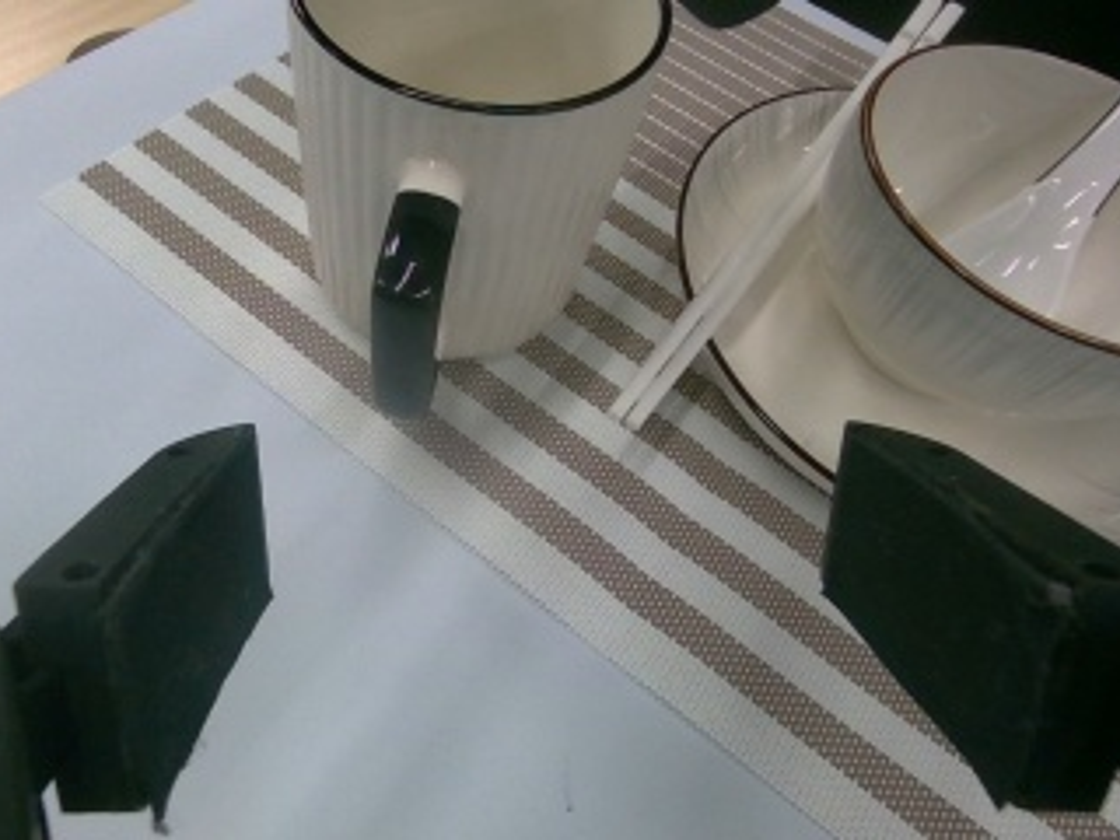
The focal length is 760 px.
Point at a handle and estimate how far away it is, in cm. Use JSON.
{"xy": [428, 201], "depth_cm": 15.4}
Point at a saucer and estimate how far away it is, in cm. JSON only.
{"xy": [799, 376], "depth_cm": 24.1}
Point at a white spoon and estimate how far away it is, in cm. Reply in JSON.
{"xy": [1016, 246], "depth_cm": 22.8}
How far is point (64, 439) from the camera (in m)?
0.21
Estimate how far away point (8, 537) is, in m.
0.19
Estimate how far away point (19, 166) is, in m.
0.25
